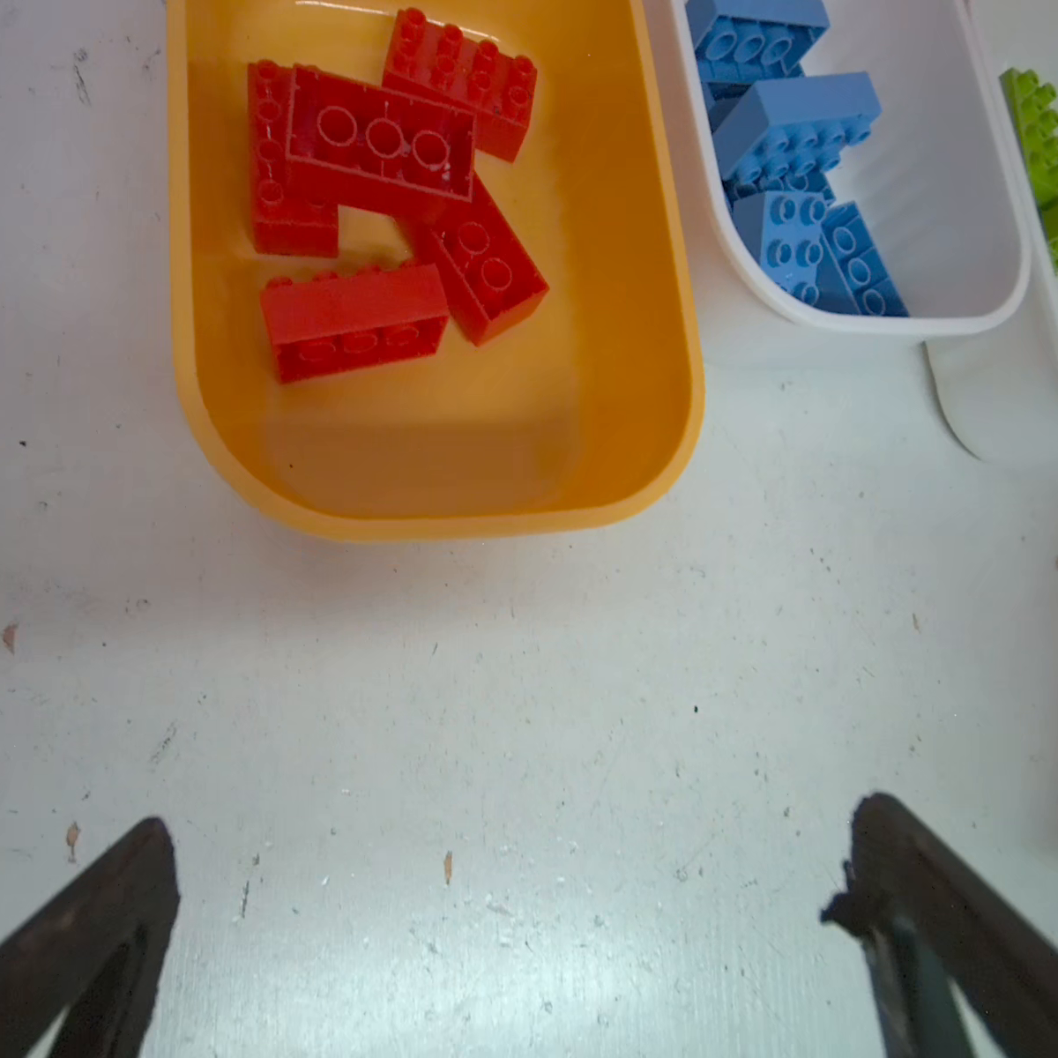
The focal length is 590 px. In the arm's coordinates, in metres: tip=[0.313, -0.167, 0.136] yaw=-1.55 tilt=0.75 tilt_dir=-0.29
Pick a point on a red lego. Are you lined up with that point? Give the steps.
Red lego: pixel (448, 68)
Spot straight below the gripper: (360, 758)
Offset right in the image ~ 0.024 m
Offset up in the image ~ 0.256 m
Image right, in the arm's axes = (cos(yaw), sin(yaw)) = (cos(-1.55), sin(-1.55)) = (0.021, -1.000)
Image up, in the arm's axes = (-sin(yaw), cos(yaw)) = (1.000, 0.021)
Move = offset right * image right + offset up * image up = 0.024 * (0.021, -1.000) + 0.256 * (1.000, 0.021) = (0.257, -0.019) m
Goal = tip + move = (0.313, -0.167) + (0.257, -0.019) = (0.570, -0.186) m
Distance to move = sqrt(0.257**2 + (-0.019)**2) = 0.258 m
Lined up (within 0.02 m)? 0.258 >= 0.02, so no
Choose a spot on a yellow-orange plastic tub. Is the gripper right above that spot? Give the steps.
Yellow-orange plastic tub: pixel (541, 431)
Spot straight below the gripper: (360, 758)
Offset right in the image ~ 0.073 m
Offset up in the image ~ 0.120 m
Image right, in the arm's axes = (cos(yaw), sin(yaw)) = (cos(-1.55), sin(-1.55)) = (0.021, -1.000)
Image up, in the arm's axes = (-sin(yaw), cos(yaw)) = (1.000, 0.021)
Move = offset right * image right + offset up * image up = 0.073 * (0.021, -1.000) + 0.120 * (1.000, 0.021) = (0.122, -0.070) m
Goal = tip + move = (0.313, -0.167) + (0.122, -0.070) = (0.435, -0.237) m
Distance to move = sqrt(0.122**2 + (-0.070)**2) = 0.141 m
Lined up (within 0.02 m)? 0.141 >= 0.02, so no
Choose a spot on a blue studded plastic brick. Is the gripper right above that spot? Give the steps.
Blue studded plastic brick: pixel (788, 126)
Spot straight below the gripper: (360, 758)
Offset right in the image ~ 0.162 m
Offset up in the image ~ 0.232 m
Image right, in the arm's axes = (cos(yaw), sin(yaw)) = (cos(-1.55), sin(-1.55)) = (0.021, -1.000)
Image up, in the arm's axes = (-sin(yaw), cos(yaw)) = (1.000, 0.021)
Move = offset right * image right + offset up * image up = 0.162 * (0.021, -1.000) + 0.232 * (1.000, 0.021) = (0.235, -0.157) m
Goal = tip + move = (0.313, -0.167) + (0.235, -0.157) = (0.548, -0.324) m
Distance to move = sqrt(0.235**2 + (-0.157)**2) = 0.283 m
Lined up (within 0.02 m)? 0.283 >= 0.02, so no
